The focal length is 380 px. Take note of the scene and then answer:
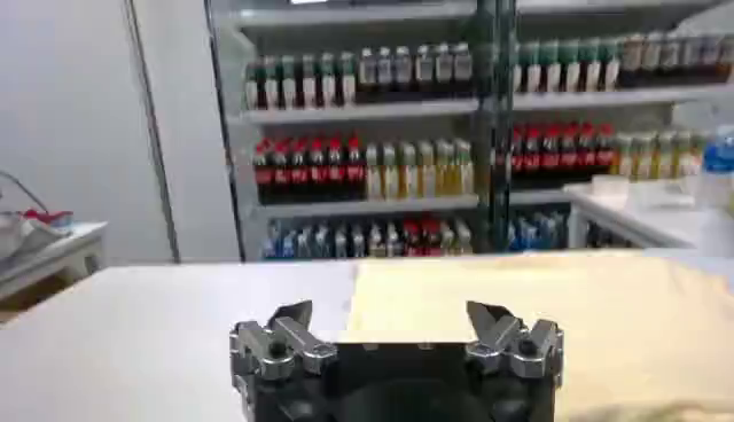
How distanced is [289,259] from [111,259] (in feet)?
4.59

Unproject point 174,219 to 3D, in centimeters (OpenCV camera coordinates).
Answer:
(-110.8, 2.1, 216.1)

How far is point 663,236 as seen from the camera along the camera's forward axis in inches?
32.56

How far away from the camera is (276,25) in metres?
1.40

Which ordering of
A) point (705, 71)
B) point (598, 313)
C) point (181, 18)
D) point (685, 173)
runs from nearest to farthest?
1. point (598, 313)
2. point (685, 173)
3. point (705, 71)
4. point (181, 18)

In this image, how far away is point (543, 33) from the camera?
1.58 meters

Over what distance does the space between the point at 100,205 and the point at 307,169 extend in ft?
4.81

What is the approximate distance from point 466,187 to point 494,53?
487 mm

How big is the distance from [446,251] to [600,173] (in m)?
0.68

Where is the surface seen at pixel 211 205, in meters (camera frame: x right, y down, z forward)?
(-0.887, -0.057, 2.139)

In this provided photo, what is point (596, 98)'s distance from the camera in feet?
4.62

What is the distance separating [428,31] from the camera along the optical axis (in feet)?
5.05

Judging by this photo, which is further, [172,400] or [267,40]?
[267,40]

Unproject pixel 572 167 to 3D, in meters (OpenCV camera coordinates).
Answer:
(0.802, -0.188, 1.477)

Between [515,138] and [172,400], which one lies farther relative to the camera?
[515,138]

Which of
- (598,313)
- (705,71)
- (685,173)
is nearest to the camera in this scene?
(598,313)

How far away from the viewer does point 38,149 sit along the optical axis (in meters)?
2.06

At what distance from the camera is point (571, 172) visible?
1.49 m

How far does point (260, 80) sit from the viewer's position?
55.68 inches

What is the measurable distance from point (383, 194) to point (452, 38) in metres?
0.72

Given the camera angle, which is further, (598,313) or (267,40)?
(267,40)

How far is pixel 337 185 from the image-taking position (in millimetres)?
1508

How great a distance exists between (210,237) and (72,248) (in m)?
1.19
